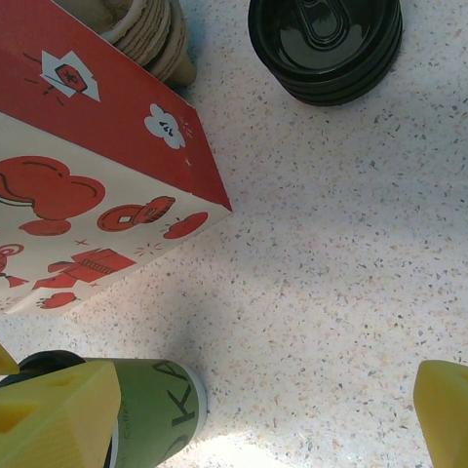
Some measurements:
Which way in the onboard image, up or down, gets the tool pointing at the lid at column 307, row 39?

Up.

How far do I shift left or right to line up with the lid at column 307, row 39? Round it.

3 centimeters to the right.

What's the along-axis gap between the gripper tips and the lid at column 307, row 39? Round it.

21 centimeters.

